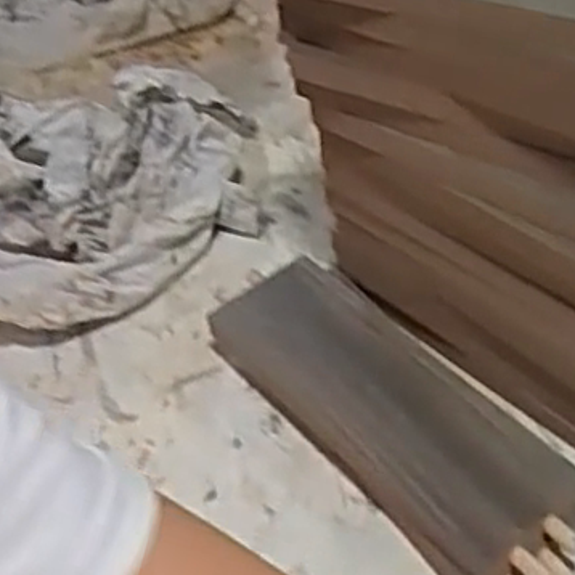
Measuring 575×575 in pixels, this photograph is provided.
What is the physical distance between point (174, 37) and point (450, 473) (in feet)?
1.717

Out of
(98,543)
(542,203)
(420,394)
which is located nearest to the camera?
(98,543)

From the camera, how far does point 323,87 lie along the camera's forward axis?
48.5cm

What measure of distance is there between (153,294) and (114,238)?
4.0cm

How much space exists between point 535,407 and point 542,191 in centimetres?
12.6

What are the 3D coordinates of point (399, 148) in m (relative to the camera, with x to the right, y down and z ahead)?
(0.052, -0.065, 0.477)

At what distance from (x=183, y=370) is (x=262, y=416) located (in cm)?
5.9

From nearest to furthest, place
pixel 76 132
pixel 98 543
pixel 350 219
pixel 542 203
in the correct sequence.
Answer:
pixel 98 543 → pixel 542 203 → pixel 350 219 → pixel 76 132

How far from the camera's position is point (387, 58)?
447 mm

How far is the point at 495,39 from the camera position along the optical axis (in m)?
0.399

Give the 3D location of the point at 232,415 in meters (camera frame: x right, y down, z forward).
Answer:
(-0.028, 0.066, 0.550)

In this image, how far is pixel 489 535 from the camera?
17.20 inches

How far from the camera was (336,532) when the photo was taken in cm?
49.2

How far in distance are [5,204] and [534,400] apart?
324 mm

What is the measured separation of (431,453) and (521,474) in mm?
41

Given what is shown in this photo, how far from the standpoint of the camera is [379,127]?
476 mm

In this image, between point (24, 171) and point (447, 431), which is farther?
point (24, 171)

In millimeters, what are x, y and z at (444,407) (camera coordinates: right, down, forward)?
(73, 56, 484)

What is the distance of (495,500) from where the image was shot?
0.449 m

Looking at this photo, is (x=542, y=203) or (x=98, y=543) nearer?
(x=98, y=543)

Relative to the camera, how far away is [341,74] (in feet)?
1.546

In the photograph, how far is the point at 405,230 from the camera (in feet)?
1.691

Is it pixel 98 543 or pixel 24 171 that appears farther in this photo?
pixel 24 171
